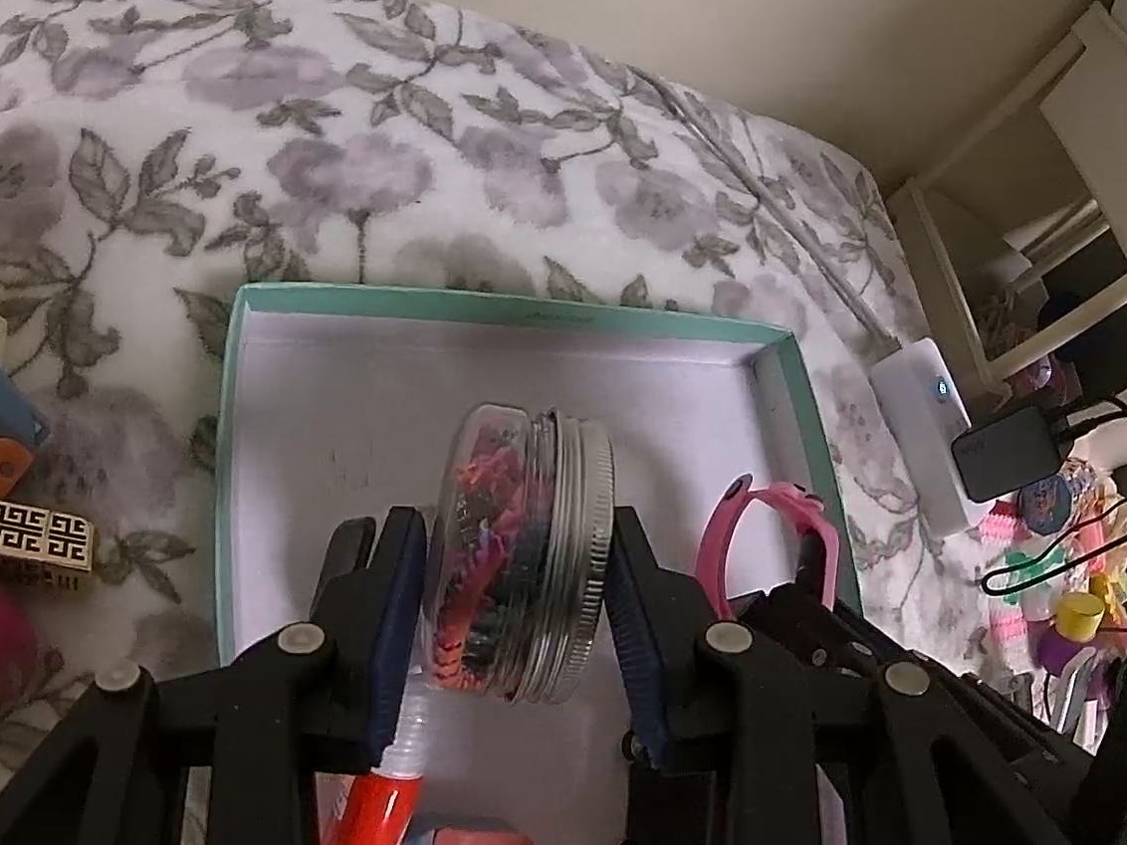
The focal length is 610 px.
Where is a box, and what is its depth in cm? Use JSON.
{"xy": [345, 387], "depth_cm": 20.6}
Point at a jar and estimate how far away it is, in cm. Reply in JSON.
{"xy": [517, 562], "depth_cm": 9.9}
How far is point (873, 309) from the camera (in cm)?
35.5
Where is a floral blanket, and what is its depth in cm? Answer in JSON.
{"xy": [129, 140], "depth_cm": 21.4}
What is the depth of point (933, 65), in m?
0.367
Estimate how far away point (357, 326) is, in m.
0.207
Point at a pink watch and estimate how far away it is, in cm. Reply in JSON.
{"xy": [804, 513], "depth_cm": 18.5}
